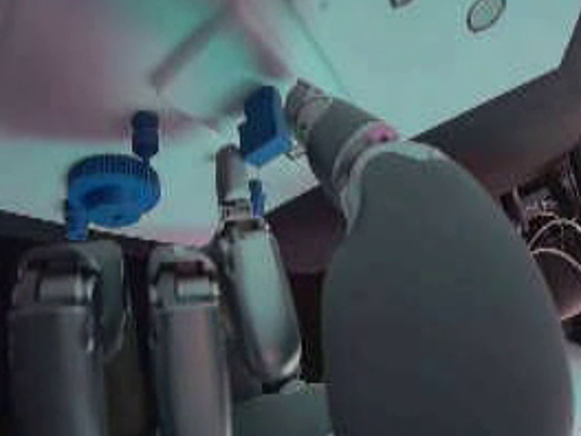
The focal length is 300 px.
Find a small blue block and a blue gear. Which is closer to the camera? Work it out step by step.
Small blue block: at (262, 122), depth ≈ 12.8 cm
Blue gear: at (113, 188), depth ≈ 15.7 cm
Comparison: 12.8 < 15.7
Closer: small blue block
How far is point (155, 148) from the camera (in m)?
0.135
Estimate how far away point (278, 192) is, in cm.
25.2
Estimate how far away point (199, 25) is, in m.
0.102
